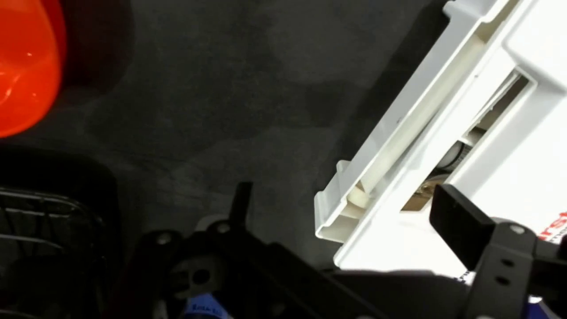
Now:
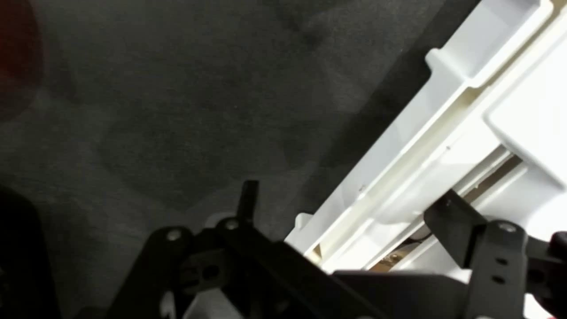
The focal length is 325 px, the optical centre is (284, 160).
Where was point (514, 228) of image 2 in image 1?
on the gripper
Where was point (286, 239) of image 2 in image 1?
[328, 185]
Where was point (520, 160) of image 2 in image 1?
[527, 81]
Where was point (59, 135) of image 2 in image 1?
[139, 106]
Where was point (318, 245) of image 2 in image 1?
[362, 179]
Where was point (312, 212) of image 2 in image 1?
[350, 159]
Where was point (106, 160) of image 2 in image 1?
[177, 125]
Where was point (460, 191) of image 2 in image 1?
[479, 113]
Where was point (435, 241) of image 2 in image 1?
[460, 162]
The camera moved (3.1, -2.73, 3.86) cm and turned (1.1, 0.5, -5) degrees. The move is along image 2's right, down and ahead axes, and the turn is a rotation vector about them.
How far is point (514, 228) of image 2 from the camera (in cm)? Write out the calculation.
Same point in image 1: it moves with the camera, so can't triangulate
Estimated depth ≈ 11.4 cm
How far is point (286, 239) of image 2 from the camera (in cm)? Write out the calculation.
Same point in image 1: (328, 185)
Lens distortion: small
Corrected for the turn = (328, 185) rotated by (-1.1, -0.5, 5) degrees = (323, 195)
Disparity in y = 195 - 239 = -44 px
Pixels from centre = 195 - 160 = 35 px
Depth = (focal length * move down - pixels from centre * move ahead) / disparity = (325 * (-2.73) - 35 * 3.86) / (-44) = (-887.25 - 135.1) / (-44) = -1022.35 / (-44) = 23.2 cm
